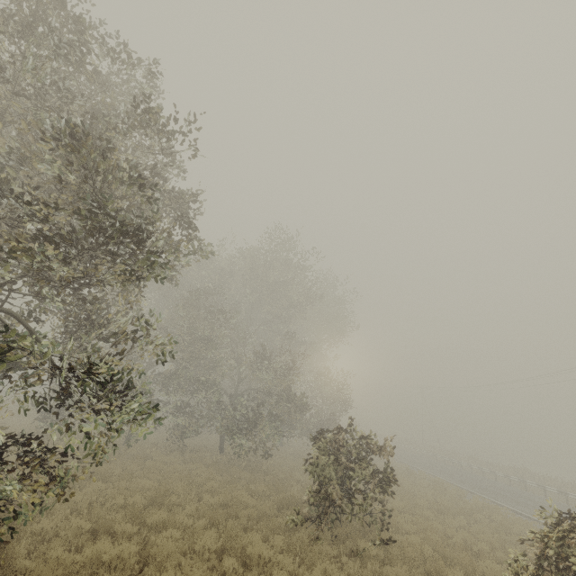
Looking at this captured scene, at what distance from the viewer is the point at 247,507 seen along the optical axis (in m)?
10.8

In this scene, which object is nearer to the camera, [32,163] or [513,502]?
[32,163]

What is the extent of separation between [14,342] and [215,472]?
47.5ft

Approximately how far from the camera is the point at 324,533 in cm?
911

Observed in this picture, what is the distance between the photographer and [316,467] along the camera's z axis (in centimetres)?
932

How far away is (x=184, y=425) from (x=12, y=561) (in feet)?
46.9

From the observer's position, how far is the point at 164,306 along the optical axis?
21.5 meters

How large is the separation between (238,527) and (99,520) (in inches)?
156

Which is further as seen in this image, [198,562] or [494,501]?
[494,501]

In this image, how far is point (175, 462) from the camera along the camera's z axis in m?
15.8

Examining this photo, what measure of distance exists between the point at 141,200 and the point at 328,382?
25345 millimetres

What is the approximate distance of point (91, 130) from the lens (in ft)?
19.2

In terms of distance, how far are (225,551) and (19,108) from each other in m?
11.6

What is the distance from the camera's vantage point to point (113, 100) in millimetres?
7590

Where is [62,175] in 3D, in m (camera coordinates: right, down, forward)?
(-3.52, -1.76, 4.49)

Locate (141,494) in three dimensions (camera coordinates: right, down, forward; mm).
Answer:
(-5280, 7458, 10398)

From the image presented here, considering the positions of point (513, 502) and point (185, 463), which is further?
point (513, 502)

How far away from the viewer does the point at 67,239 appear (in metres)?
4.79

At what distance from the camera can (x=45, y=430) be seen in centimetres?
618

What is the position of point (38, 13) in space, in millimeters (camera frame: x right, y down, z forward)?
(-5159, -5680, 5949)

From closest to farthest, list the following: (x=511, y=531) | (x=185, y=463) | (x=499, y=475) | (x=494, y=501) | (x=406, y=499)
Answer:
(x=511, y=531) < (x=406, y=499) < (x=185, y=463) < (x=494, y=501) < (x=499, y=475)

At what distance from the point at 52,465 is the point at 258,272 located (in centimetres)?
1706

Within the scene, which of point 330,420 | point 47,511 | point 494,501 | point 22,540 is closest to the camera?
point 22,540
